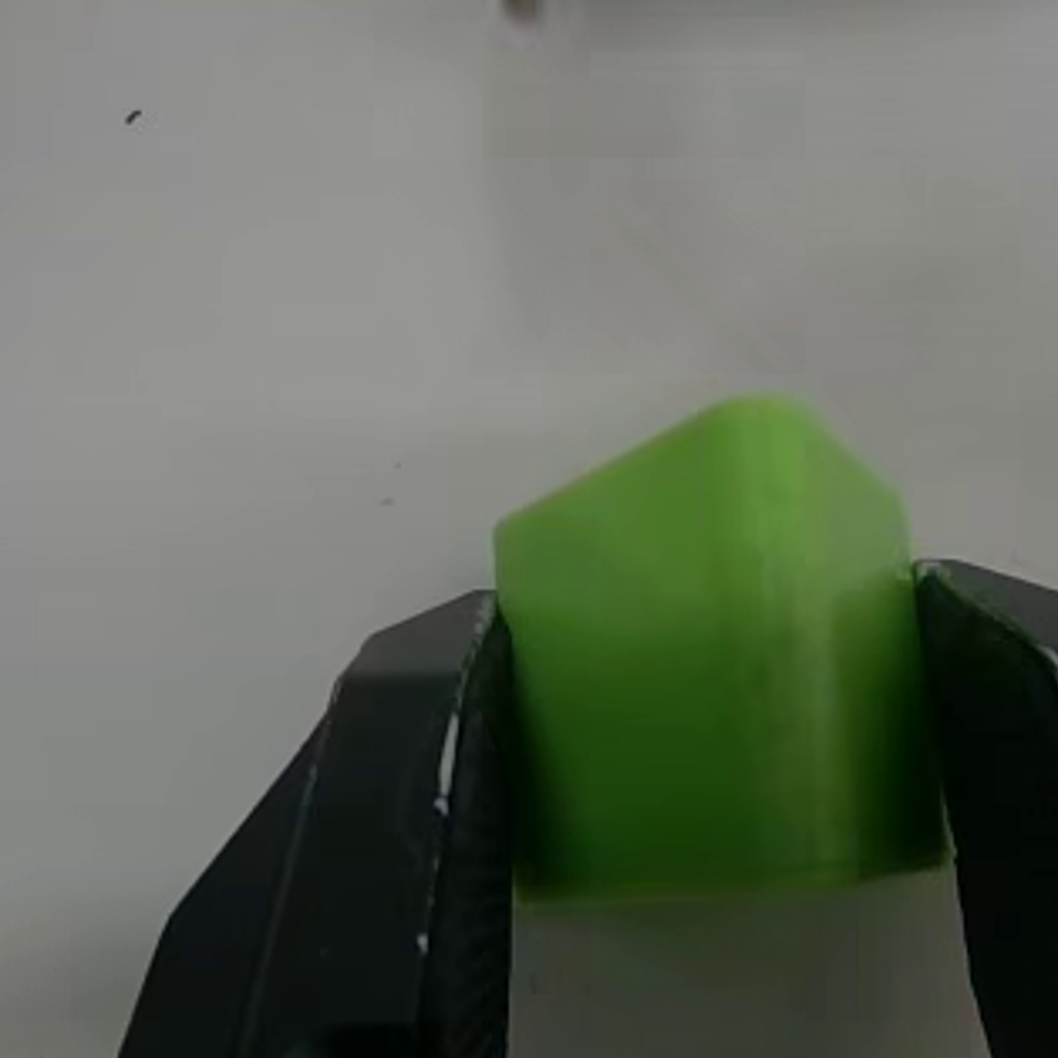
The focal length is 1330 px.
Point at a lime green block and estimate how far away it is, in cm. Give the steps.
Pixel: (705, 601)
Edge pixels: (694, 420), (733, 890)
Span in the image = √((733 − 694)² + (890 − 420)²) = 472 px
Real span ≈ 2.8 cm
Depth = focal length × real span / span in the image = 1330 × 2.8 / 472 = 7.9 cm
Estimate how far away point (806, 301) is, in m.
0.11
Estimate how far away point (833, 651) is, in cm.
7.9
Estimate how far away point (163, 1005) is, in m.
0.06
